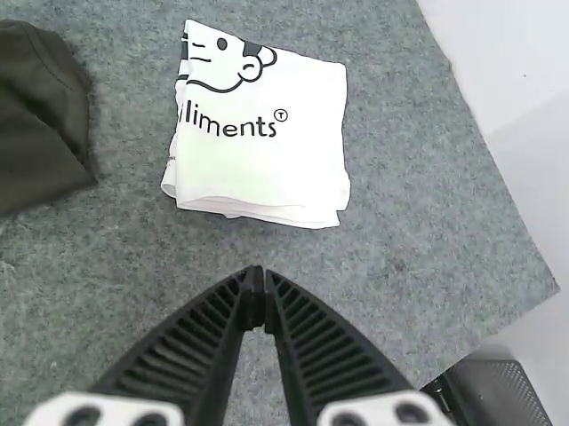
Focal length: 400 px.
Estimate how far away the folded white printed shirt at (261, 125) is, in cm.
34.0
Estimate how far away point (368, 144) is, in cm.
40.5
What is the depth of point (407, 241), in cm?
39.1
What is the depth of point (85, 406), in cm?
7.2
